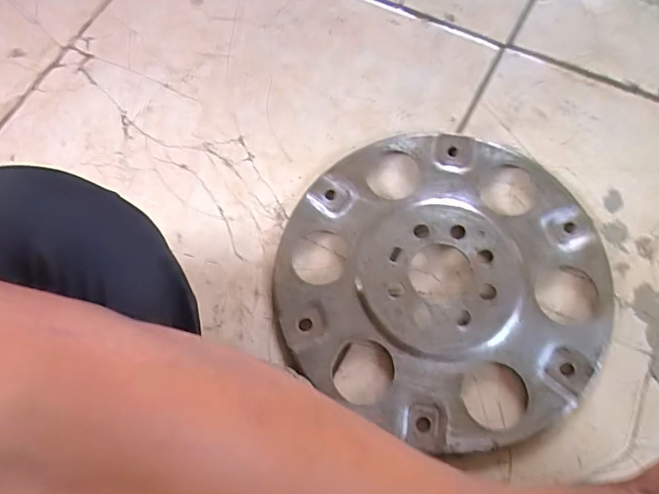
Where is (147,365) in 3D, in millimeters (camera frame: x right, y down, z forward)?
(-61, 40, 161)

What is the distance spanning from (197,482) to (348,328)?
228 millimetres

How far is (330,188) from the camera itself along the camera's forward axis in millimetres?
423

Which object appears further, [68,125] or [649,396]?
[68,125]

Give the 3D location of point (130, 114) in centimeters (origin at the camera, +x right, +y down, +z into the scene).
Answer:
(-19.9, -13.3, 48.0)

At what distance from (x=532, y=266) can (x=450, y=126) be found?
0.476 ft

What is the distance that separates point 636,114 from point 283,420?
1.384 feet

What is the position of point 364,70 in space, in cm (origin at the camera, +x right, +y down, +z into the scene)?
(3.4, -17.0, 46.1)

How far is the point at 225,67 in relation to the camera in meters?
0.48

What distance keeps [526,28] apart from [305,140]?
0.25 m

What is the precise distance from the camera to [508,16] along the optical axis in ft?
1.66

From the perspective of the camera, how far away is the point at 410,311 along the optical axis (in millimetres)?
379

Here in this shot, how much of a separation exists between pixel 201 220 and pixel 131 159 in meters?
0.10

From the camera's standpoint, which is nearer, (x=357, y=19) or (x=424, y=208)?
(x=424, y=208)

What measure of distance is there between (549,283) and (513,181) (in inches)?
3.69

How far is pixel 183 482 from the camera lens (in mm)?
160

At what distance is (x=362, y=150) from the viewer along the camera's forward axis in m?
0.44

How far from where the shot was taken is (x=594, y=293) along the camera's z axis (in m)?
0.38

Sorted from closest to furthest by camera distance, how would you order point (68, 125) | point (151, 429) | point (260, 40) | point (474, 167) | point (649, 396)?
point (151, 429)
point (649, 396)
point (474, 167)
point (68, 125)
point (260, 40)

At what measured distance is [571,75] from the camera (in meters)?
0.45

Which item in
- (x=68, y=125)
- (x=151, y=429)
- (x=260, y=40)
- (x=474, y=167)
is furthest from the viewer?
(x=260, y=40)

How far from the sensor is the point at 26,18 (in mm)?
506

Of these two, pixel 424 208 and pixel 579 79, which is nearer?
pixel 424 208
